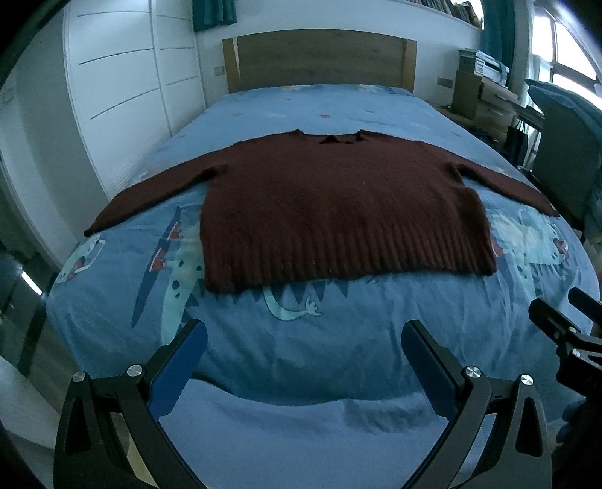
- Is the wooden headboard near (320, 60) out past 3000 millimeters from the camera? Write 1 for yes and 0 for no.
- 0
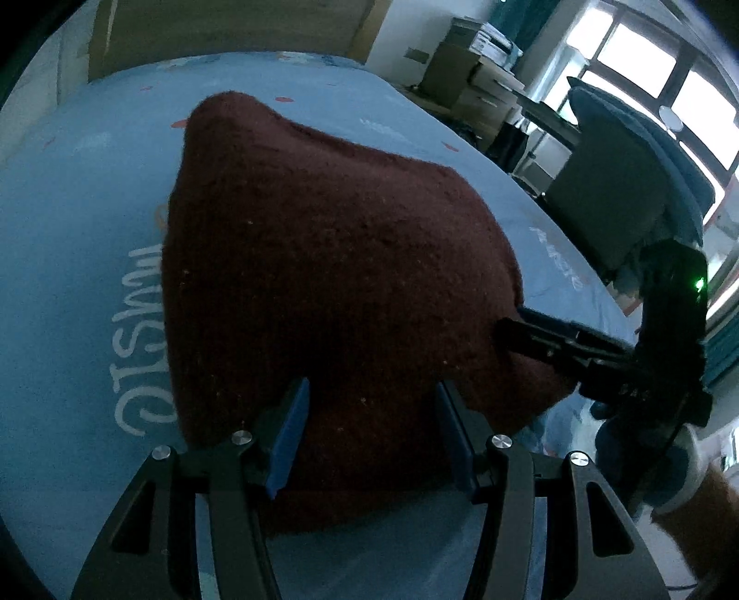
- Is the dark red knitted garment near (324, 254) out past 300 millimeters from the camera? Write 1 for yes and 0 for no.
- 0
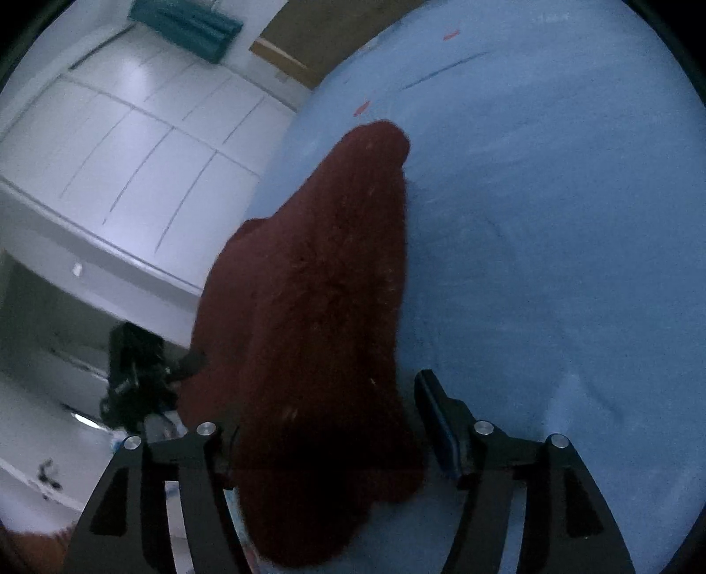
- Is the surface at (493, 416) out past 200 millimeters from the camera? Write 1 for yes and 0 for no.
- 0
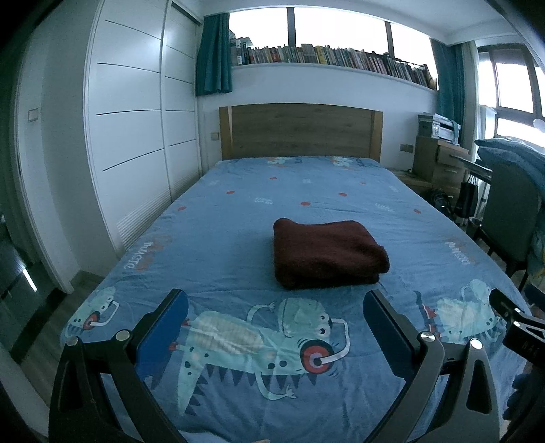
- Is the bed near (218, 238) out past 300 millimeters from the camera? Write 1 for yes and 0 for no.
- 1
